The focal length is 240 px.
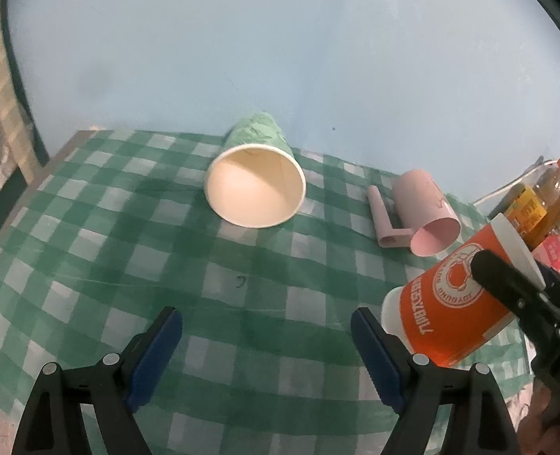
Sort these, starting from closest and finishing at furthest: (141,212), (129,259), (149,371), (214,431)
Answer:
(149,371) → (214,431) → (129,259) → (141,212)

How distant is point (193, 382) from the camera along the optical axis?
132 mm

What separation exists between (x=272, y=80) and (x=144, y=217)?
0.728 ft

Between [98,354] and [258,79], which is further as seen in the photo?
[258,79]

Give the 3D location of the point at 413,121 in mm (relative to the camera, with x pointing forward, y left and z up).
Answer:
(300, -201, 160)

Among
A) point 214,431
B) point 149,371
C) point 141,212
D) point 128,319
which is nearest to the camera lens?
point 149,371

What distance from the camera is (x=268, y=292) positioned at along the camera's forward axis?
0.629ft

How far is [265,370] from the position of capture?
0.496 ft

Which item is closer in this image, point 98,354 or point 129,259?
point 98,354

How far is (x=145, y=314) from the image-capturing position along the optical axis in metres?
0.152

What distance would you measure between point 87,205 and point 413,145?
1.476 ft

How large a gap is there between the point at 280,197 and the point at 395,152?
237 millimetres

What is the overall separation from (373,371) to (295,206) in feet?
0.519

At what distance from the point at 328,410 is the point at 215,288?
0.131m

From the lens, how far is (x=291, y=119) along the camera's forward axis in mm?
312

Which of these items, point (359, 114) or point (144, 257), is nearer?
point (144, 257)

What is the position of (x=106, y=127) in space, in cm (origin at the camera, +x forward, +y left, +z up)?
(28.7, 26.9, 16.3)

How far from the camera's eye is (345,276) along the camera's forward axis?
222mm

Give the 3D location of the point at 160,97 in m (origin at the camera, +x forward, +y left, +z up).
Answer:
(0.270, 0.161, 0.183)

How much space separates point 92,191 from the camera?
0.207 metres

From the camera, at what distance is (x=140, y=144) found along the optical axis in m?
0.274

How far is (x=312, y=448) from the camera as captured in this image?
0.118m

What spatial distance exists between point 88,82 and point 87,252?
0.271 metres
